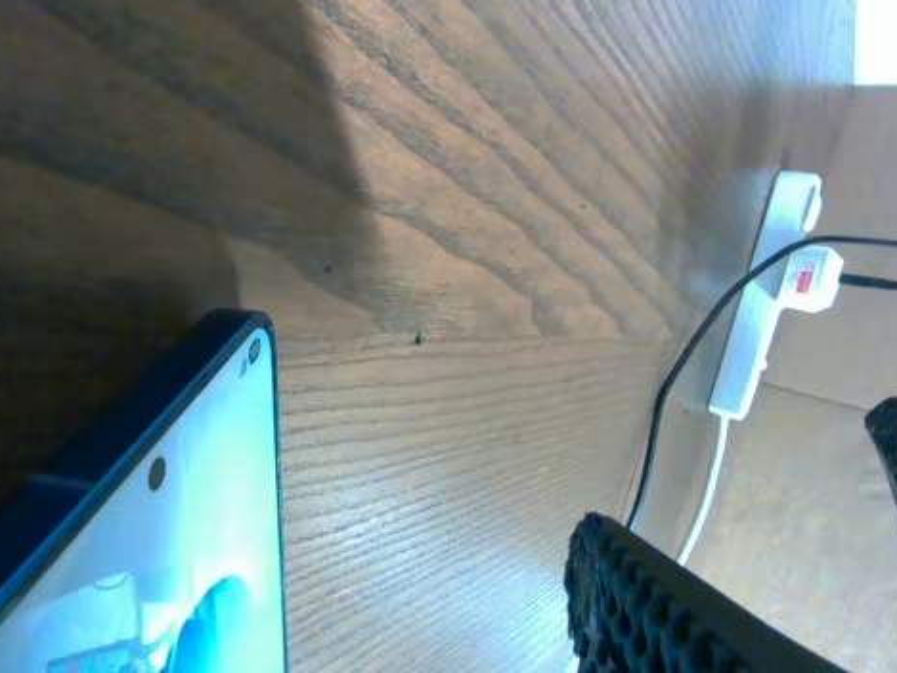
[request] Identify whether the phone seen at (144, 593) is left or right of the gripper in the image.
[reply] left
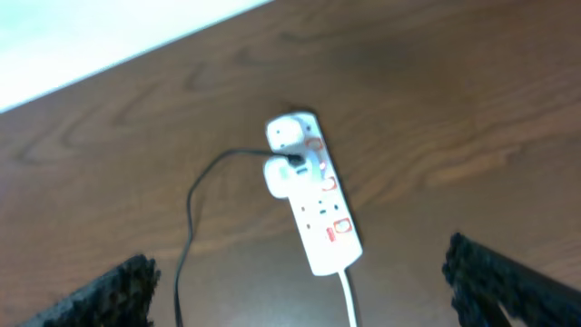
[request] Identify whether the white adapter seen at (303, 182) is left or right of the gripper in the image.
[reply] right
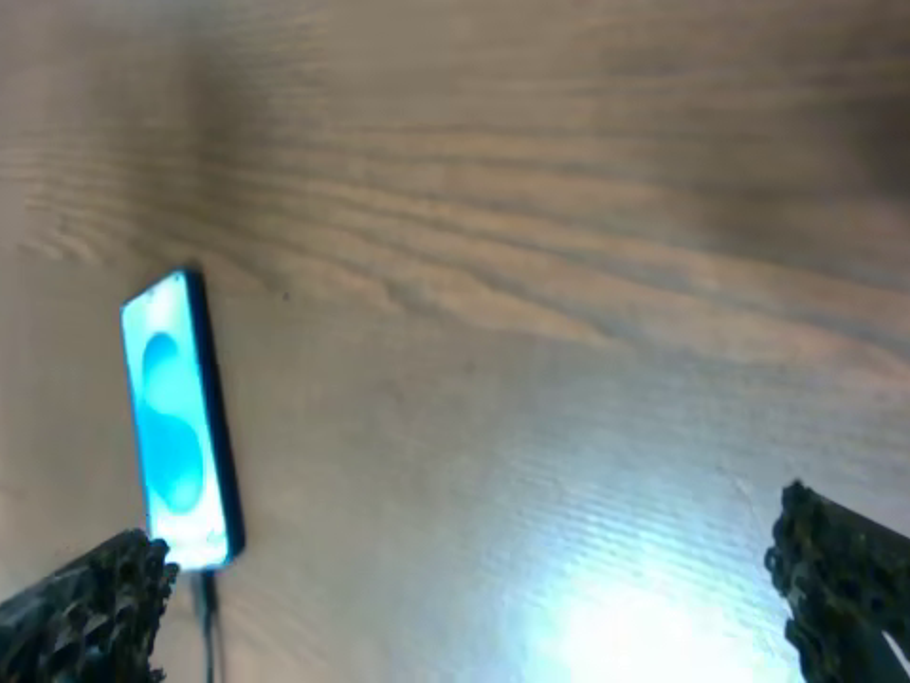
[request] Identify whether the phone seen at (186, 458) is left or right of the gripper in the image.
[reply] left
